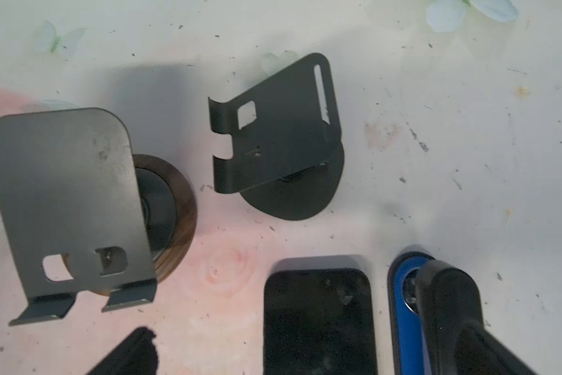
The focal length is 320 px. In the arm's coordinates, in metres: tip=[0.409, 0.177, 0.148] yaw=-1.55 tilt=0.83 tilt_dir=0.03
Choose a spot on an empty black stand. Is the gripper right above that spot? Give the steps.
Empty black stand: at (277, 134)
Spot straight below the gripper: (299, 311)
Error right in the image ≈ -0.012 m
Error up in the image ≈ 0.090 m
Image right, in the arm's axes = (cos(yaw), sin(yaw)) = (cos(-1.55), sin(-1.55)) = (0.021, -1.000)
Image up, in the arm's axes = (-sin(yaw), cos(yaw)) = (1.000, 0.021)
Move = error right × image right + error up × image up = -0.012 × (0.021, -1.000) + 0.090 × (1.000, 0.021) = (0.090, 0.014) m
Target = tip + move = (0.409, 0.177) + (0.090, 0.014) = (0.499, 0.191) m
Length of the move = √(0.090² + 0.014²) = 0.091 m
Lined up (within 0.02 m)? 0.091 ≥ 0.02, so no
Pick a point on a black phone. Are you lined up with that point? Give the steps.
Black phone: at (316, 342)
Spot straight below the gripper: (299, 311)
Error right in the image ≈ 0.011 m
Error up in the image ≈ -0.017 m
Image right, in the arm's axes = (cos(yaw), sin(yaw)) = (cos(-1.55), sin(-1.55)) = (0.021, -1.000)
Image up, in the arm's axes = (-sin(yaw), cos(yaw)) = (1.000, 0.021)
Move = error right × image right + error up × image up = 0.011 × (0.021, -1.000) + (-0.017) × (1.000, 0.021) = (-0.017, -0.011) m
Target = tip + move = (0.409, 0.177) + (-0.017, -0.011) = (0.392, 0.166) m
Length of the move = √((-0.017)² + (-0.011)²) = 0.02025 m
Lined up (within 0.02 m)? 0.02025 ≥ 0.02, so no
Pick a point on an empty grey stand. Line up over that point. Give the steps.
Empty grey stand: at (59, 199)
Spot straight below the gripper: (299, 311)
Error right in the image ≈ -0.126 m
Error up in the image ≈ 0.055 m
Image right, in the arm's axes = (cos(yaw), sin(yaw)) = (cos(-1.55), sin(-1.55)) = (0.021, -1.000)
Image up, in the arm's axes = (-sin(yaw), cos(yaw)) = (1.000, 0.021)
Move = error right × image right + error up × image up = -0.126 × (0.021, -1.000) + 0.055 × (1.000, 0.021) = (0.052, 0.127) m
Target = tip + move = (0.409, 0.177) + (0.052, 0.127) = (0.461, 0.304) m
Length of the move = √(0.052² + 0.127²) = 0.137 m
Lined up before moving (within 0.02 m)? 0.137 ≥ 0.02, so no
